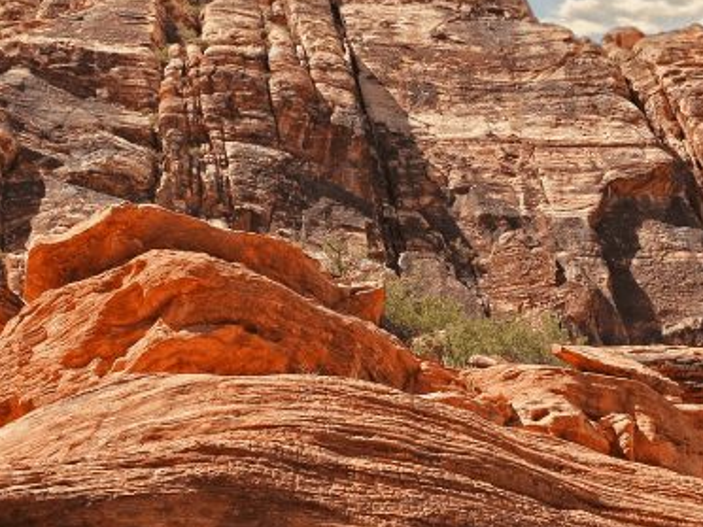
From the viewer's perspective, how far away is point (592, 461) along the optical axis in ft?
61.4

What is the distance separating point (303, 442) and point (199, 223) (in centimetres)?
1227

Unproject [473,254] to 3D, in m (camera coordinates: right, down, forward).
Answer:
(4.27, -0.33, 57.94)

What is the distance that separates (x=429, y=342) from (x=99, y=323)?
17311 millimetres

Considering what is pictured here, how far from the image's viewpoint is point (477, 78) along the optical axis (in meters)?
65.9

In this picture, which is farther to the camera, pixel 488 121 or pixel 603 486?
pixel 488 121

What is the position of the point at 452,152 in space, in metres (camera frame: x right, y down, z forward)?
(3.79, -4.17, 61.92)

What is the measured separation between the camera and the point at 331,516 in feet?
50.6

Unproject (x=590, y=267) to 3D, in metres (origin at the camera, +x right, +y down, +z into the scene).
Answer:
(8.28, 0.13, 57.13)

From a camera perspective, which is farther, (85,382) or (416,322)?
(416,322)

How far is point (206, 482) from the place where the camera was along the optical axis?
49.9ft

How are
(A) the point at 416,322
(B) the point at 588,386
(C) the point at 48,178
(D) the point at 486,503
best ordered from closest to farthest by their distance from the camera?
(D) the point at 486,503 < (B) the point at 588,386 < (A) the point at 416,322 < (C) the point at 48,178

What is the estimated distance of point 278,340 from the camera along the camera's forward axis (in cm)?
2409

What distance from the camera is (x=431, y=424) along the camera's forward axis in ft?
57.4

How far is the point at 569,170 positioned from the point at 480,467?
45.1 metres

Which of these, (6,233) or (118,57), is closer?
(6,233)

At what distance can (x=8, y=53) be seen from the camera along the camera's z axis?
58589mm

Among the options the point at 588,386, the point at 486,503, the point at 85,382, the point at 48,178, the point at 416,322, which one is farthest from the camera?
the point at 48,178

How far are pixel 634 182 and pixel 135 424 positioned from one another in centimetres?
4635

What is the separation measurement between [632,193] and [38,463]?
47.2 m

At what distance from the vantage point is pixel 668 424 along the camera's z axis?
2846 cm

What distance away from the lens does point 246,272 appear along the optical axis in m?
24.7

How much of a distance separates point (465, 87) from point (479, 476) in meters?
49.6
